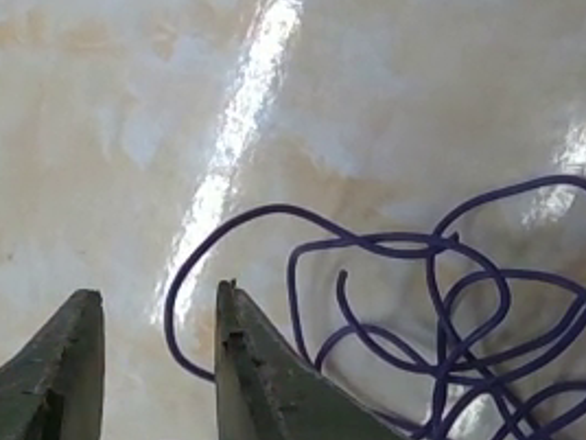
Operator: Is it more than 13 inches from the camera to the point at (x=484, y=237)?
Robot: no
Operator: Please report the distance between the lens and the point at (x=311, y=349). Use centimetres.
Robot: 21.0 centimetres
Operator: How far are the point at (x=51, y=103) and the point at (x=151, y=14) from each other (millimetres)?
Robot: 43 millimetres
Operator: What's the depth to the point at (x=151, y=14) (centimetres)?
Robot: 22.4 centimetres
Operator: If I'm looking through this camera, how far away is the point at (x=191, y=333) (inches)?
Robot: 8.9 inches
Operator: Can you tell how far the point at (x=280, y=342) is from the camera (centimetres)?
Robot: 11.9 centimetres
